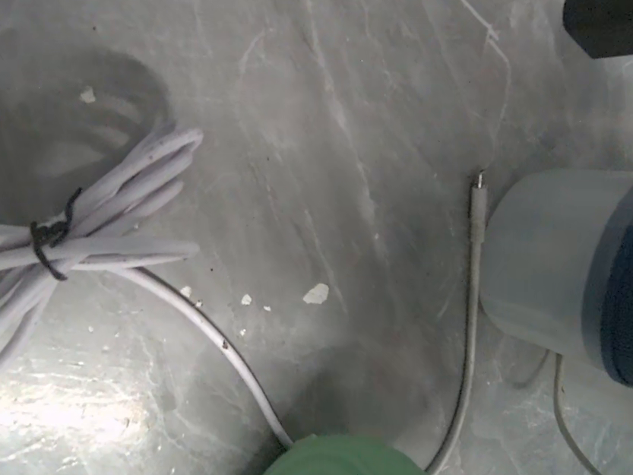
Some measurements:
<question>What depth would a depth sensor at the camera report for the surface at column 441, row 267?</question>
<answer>10.7 inches</answer>
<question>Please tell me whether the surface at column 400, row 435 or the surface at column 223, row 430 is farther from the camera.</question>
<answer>the surface at column 400, row 435</answer>
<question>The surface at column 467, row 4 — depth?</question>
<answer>9.7 inches</answer>
